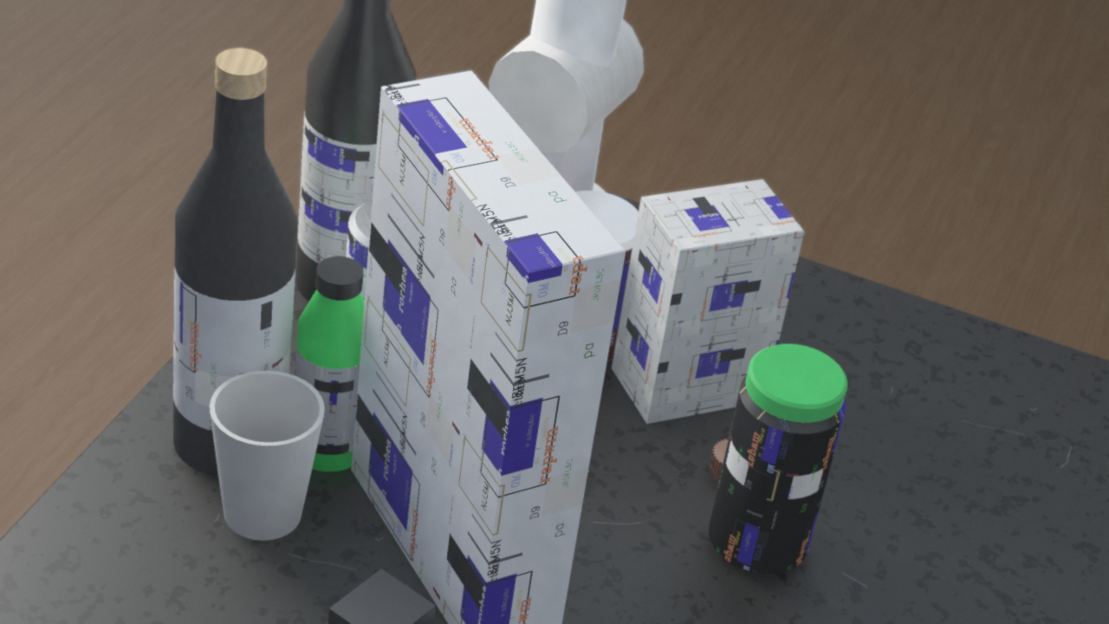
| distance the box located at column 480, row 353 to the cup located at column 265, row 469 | 0.2 m |
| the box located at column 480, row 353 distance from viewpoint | 1.2 m |
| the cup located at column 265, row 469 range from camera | 1.3 m |
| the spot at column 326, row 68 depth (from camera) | 1.5 m |
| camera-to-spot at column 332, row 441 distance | 1.4 m |
